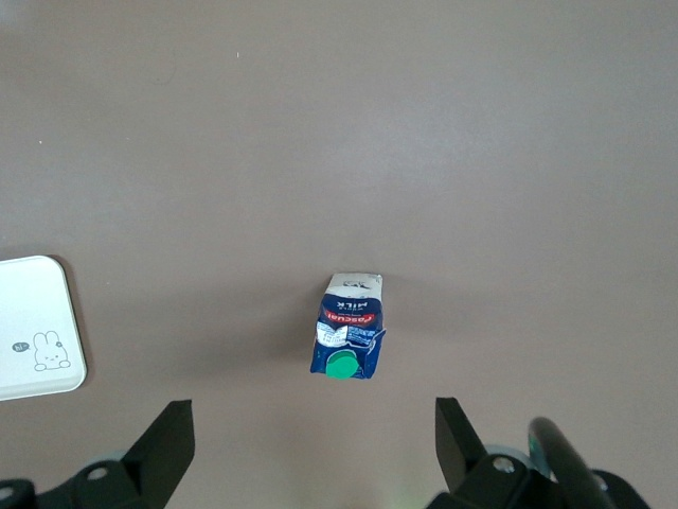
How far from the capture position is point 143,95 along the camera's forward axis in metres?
0.60

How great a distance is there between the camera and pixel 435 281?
612 mm

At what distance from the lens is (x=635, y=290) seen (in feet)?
1.97

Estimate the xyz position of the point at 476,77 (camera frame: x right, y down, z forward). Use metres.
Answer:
(0.190, -0.251, 0.574)

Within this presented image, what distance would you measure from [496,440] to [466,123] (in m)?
0.49

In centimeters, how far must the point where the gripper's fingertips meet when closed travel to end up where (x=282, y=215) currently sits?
46.8

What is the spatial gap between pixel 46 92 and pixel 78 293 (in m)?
0.30

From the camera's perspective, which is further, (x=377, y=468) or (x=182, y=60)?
(x=377, y=468)

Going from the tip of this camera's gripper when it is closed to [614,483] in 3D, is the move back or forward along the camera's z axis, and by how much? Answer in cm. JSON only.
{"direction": "back", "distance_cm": 6.8}

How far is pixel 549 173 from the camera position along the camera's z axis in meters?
0.59

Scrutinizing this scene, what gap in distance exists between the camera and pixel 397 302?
619 millimetres

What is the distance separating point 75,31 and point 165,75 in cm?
14.5

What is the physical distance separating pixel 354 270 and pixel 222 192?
0.23 m

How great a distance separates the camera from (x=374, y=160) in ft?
1.95

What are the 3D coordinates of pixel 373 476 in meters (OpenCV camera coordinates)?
(0.051, 0.355, 0.656)

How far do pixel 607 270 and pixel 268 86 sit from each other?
56.4cm

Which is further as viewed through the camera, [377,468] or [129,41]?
[377,468]

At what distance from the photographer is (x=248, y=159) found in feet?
1.97

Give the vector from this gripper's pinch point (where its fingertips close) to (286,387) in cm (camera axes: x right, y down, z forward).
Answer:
(-7.6, 14.6, 47.9)

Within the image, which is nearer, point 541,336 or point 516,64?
point 516,64

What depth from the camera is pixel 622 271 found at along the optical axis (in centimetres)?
59.9

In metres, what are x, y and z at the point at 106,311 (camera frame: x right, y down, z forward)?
(-0.369, 0.086, 0.639)

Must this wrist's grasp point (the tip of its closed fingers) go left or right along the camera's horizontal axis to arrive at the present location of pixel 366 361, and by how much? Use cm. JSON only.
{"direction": "right", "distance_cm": 3.7}

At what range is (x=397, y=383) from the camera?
24.99 inches

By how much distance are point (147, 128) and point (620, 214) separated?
702 mm
